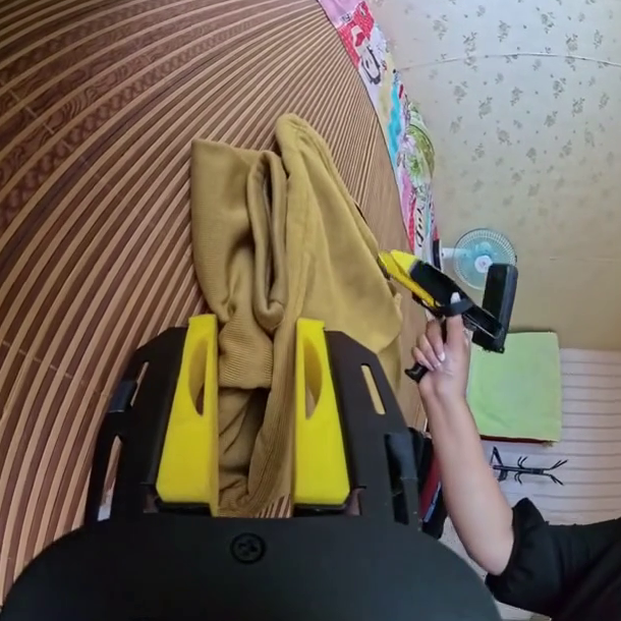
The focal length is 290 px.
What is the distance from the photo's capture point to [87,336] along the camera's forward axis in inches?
4.12

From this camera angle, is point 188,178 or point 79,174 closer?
point 79,174

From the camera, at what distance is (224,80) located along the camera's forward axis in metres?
0.18

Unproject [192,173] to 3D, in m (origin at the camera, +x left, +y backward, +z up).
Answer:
(0.068, -0.151, 0.083)

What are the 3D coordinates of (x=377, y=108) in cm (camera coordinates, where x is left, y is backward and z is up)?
(-17.7, -59.2, 48.2)

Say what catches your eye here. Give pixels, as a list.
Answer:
- wide brown-and-tan striped woven mat (3, 213)

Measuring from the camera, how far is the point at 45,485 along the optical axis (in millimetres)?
76

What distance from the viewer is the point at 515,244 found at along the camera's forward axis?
1631 mm

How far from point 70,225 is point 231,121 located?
149mm

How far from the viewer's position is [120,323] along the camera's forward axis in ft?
0.39

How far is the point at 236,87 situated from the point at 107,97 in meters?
0.12

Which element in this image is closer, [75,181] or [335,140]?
[75,181]

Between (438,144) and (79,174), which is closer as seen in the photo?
(79,174)

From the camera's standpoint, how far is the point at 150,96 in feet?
0.41

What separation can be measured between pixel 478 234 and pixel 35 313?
1.75m

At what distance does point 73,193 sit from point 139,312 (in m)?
0.07

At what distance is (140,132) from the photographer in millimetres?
125

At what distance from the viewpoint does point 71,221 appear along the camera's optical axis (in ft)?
0.32
